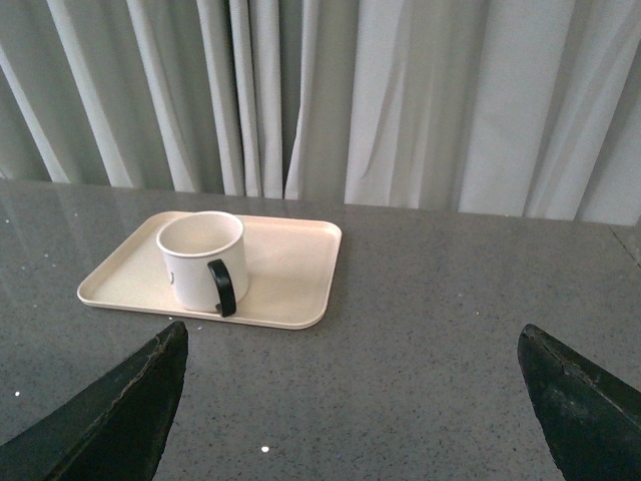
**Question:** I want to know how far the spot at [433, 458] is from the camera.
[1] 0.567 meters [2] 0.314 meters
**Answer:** [2]

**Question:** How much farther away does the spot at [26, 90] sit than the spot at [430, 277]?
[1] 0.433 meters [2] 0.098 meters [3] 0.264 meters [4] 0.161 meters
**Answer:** [4]

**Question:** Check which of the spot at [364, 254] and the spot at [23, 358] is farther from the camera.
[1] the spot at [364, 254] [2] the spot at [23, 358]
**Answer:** [1]

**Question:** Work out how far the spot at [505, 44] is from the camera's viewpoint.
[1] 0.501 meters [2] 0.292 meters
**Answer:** [1]

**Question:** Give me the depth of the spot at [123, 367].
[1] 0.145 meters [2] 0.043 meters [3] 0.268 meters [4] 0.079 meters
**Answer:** [4]

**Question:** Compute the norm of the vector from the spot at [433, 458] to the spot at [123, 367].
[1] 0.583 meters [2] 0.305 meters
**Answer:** [2]

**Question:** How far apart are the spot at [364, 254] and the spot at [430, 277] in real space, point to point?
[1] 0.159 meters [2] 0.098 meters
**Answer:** [2]

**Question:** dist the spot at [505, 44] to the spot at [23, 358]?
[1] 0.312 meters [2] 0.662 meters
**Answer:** [2]

